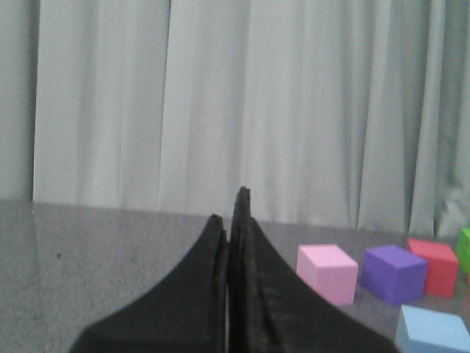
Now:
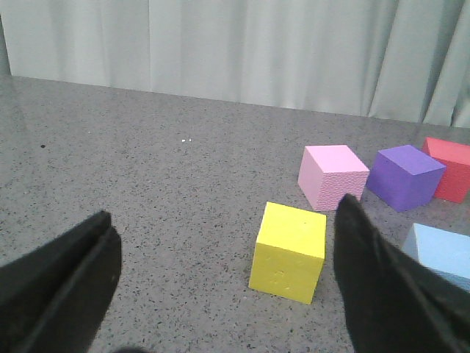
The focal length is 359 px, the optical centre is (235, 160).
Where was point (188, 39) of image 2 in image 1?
[193, 165]
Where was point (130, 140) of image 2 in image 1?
[138, 249]
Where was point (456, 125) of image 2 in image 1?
[439, 235]
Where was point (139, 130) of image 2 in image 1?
[146, 242]
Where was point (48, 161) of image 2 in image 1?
[64, 268]
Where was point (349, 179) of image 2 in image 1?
[341, 273]
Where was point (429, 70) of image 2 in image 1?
[403, 185]
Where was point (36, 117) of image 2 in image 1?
[54, 232]
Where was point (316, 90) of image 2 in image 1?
[306, 205]
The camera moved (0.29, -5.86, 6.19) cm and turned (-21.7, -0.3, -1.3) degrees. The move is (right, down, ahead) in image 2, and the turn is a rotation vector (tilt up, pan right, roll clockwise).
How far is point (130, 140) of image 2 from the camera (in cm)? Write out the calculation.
In image 1: (138, 249)
Lens distortion: small
Corrected for the turn = (138, 249) rotated by (21.7, 0.3, 1.3) degrees = (141, 109)
Parallax in y = 109 - 140 = -31 px
Pixels from centre = 109 - 160 = -51 px
Depth = (focal length * move down - pixels from centre * move ahead) / parallax = (359 * (-5.86) - (-51) * 6.19) / (-31) = (-2103.74 - (-315.69)) / (-31) = -1788.05 / (-31) = 57.7 cm
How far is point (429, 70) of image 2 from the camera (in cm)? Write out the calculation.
In image 1: (403, 185)
Lens distortion: small
Corrected for the turn = (403, 185) rotated by (21.7, 0.3, 1.3) degrees = (414, 49)
Parallax in y = 49 - 70 = -21 px
Pixels from centre = 49 - 160 = -111 px
Depth = (focal length * move down - pixels from centre * move ahead) / parallax = (359 * (-5.86) - (-111) * 6.19) / (-21) = (-2103.74 - (-687.09)) / (-21) = -1416.65 / (-21) = 67.5 cm
